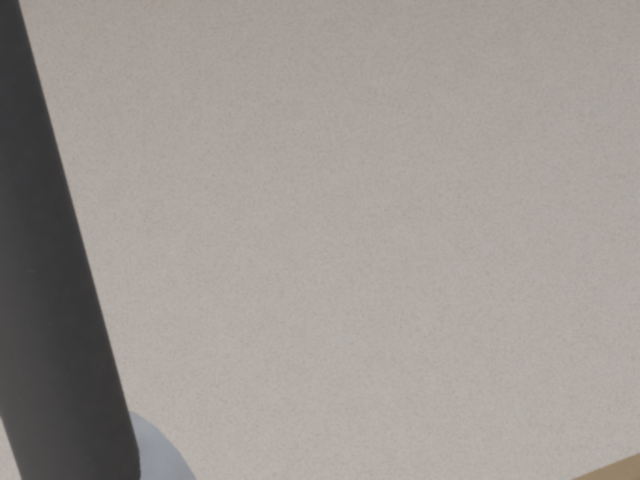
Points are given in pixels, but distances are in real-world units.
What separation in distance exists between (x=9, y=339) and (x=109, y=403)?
54 millimetres

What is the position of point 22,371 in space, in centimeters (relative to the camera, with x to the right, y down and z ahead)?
(-10.7, 4.7, 61.0)

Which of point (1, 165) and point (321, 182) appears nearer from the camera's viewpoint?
point (1, 165)

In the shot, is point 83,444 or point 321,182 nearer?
point 83,444

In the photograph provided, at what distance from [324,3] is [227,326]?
2.727ft

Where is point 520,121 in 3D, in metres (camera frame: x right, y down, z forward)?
(0.314, -0.185, 2.650)

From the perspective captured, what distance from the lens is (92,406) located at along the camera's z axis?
62.9 centimetres

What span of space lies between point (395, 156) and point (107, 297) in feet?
1.668

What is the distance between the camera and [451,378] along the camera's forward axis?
2227 millimetres

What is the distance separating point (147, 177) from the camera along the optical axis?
262.1 centimetres

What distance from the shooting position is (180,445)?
2176mm

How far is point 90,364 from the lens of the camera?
0.620 m

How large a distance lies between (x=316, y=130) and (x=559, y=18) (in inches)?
19.46

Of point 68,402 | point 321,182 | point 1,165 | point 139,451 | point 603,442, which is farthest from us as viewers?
point 321,182

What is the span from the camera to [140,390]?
2.260m

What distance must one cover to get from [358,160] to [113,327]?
491 millimetres

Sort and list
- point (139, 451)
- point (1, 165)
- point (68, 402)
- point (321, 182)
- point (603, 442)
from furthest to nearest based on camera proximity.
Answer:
point (321, 182) > point (603, 442) > point (139, 451) > point (68, 402) > point (1, 165)

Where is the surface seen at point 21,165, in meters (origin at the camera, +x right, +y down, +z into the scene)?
(-0.099, -0.025, 0.562)

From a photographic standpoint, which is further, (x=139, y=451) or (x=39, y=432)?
(x=139, y=451)

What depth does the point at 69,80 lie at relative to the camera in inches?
112.11

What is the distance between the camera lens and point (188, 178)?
8.564ft

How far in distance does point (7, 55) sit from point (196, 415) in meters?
1.701

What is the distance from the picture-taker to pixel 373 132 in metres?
2.661
